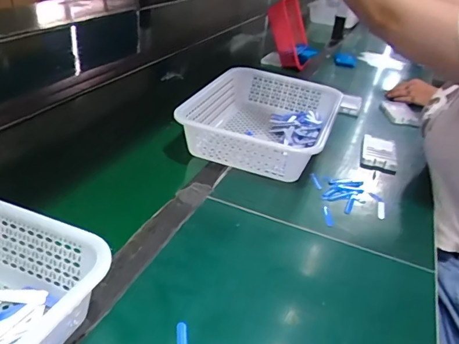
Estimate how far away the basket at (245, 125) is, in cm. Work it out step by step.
Edge pixels: (176, 107), (323, 147)
Actual size: about 32.0 cm
Apparent size = sqrt((323 - 176)^2 + (147 - 107)^2) = 152 px
Focal length: about 420 px
Depth = focal length * actual size / apparent size = 420 * 32.0 / 152 = 88.4 cm
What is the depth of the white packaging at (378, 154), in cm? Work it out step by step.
Edge pixels: (361, 150), (397, 159)
Actual size: about 7.8 cm
Apparent size = sqrt((397 - 361)^2 + (159 - 150)^2) = 37 px
Depth = focal length * actual size / apparent size = 420 * 7.8 / 37 = 88.5 cm
